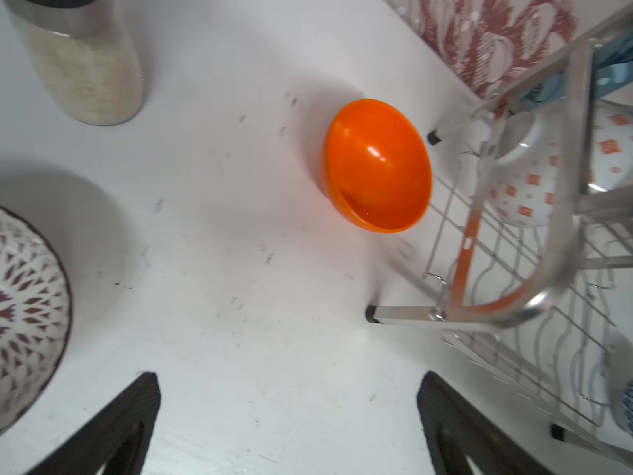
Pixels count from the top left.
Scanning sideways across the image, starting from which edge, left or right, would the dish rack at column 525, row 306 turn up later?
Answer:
Left.
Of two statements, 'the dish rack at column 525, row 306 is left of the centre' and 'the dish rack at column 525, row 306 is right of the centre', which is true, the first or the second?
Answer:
The second.
